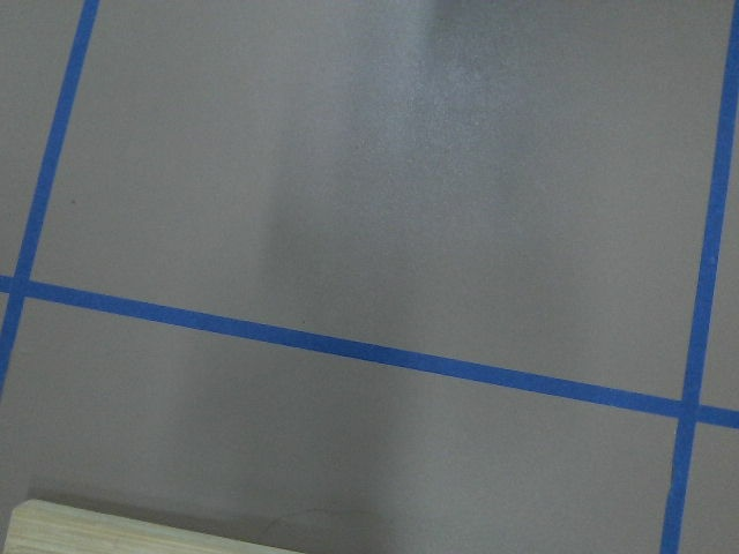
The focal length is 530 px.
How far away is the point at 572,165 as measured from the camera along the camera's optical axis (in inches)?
12.70

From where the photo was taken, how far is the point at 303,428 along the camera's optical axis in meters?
0.312

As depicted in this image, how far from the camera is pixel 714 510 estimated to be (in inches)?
11.92

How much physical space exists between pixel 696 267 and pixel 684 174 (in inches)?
2.21

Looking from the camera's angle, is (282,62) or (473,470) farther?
(282,62)

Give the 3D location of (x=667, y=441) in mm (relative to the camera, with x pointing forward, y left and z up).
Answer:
(307, -171, -96)

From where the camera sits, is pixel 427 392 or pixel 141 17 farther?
pixel 141 17

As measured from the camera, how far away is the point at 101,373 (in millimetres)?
317

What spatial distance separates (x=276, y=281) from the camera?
0.320 metres

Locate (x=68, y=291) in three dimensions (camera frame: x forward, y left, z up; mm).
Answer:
(322, 182, -10)

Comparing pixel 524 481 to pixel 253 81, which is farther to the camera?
pixel 253 81

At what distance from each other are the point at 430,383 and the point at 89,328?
206 mm

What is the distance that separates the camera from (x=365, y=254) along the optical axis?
0.320 meters

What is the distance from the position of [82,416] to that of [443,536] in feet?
0.729

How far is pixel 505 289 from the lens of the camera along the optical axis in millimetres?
317

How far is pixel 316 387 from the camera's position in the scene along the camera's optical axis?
314 mm

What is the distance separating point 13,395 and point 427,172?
11.09 inches

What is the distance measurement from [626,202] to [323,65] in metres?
0.202

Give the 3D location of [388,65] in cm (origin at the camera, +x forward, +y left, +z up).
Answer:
(33.1, -1.1, 13.0)

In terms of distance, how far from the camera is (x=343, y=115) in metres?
0.329
